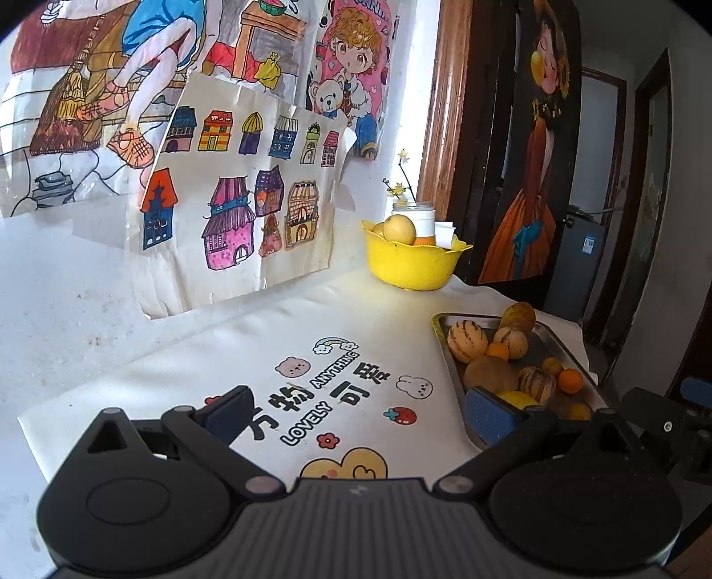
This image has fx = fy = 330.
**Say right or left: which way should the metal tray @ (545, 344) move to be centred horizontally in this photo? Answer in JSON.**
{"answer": "left"}

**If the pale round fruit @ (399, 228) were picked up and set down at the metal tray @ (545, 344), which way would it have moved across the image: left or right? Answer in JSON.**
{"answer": "right"}

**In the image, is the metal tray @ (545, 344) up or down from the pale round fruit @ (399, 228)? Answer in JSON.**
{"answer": "down"}

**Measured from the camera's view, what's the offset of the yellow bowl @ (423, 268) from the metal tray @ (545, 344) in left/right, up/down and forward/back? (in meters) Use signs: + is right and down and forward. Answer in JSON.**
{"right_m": -0.180, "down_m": -0.128, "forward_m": 0.112}

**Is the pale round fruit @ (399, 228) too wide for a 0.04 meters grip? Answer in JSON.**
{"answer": true}

